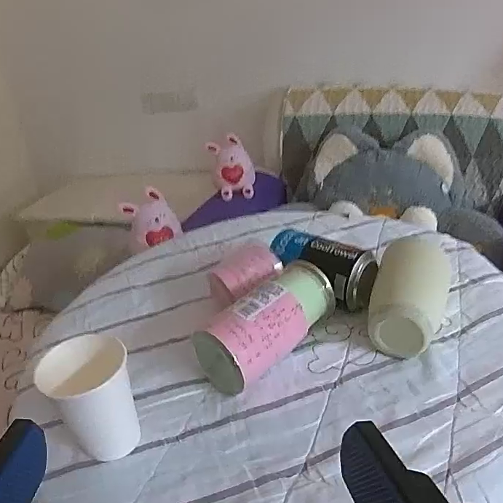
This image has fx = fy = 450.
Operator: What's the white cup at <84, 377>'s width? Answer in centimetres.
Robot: 5.6
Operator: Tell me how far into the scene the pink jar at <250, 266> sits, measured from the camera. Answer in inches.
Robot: 18.3
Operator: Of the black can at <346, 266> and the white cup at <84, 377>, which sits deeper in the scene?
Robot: black can
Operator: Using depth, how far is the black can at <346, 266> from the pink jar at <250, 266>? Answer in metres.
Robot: 0.101
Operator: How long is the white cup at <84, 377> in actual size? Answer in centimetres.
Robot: 10.0
